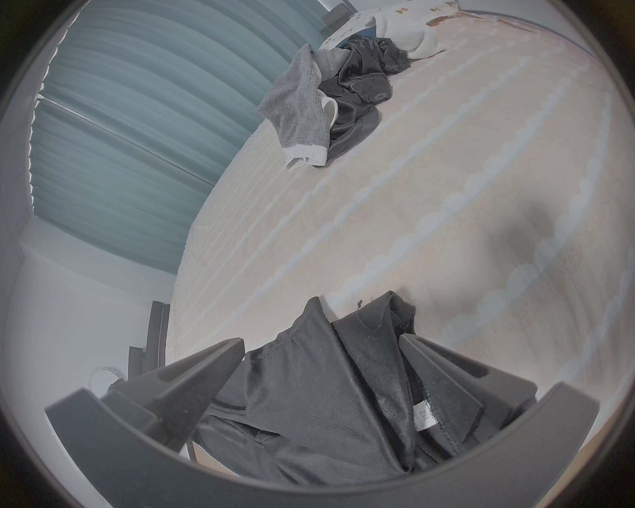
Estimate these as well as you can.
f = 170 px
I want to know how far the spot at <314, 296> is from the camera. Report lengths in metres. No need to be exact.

~0.18 metres.

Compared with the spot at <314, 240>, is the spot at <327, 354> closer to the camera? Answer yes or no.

Yes.

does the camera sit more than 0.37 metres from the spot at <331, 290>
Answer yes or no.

No.

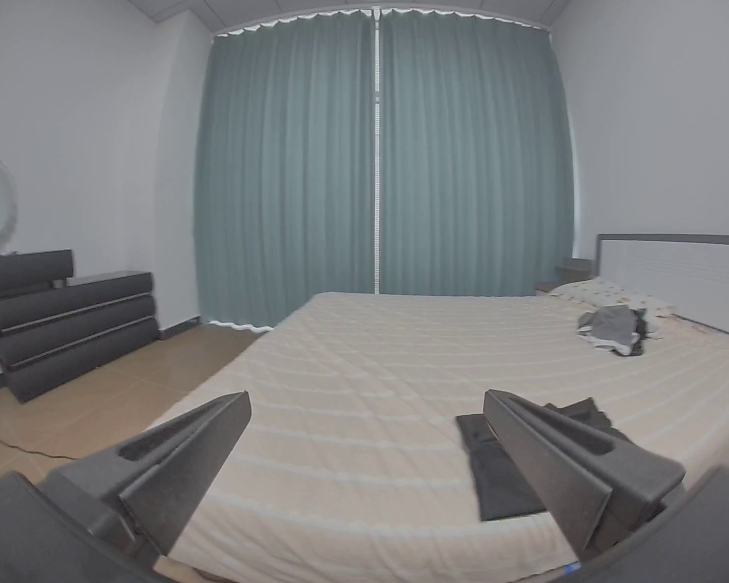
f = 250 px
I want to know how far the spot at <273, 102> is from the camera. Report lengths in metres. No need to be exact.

~1.73 metres.

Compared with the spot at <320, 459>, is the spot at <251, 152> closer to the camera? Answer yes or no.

No.

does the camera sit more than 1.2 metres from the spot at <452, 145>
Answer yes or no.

Yes.

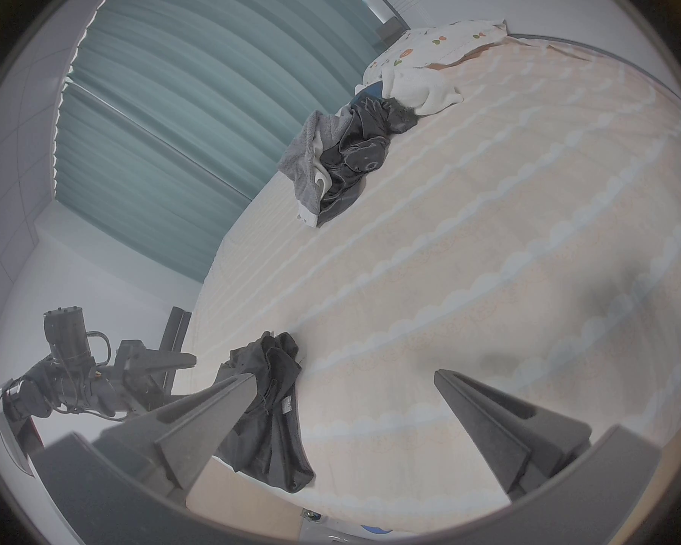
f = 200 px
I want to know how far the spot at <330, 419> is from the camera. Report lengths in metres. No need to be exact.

~0.18 metres.

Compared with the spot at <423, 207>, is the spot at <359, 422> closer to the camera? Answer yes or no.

Yes.

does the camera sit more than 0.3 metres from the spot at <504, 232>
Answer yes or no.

No.

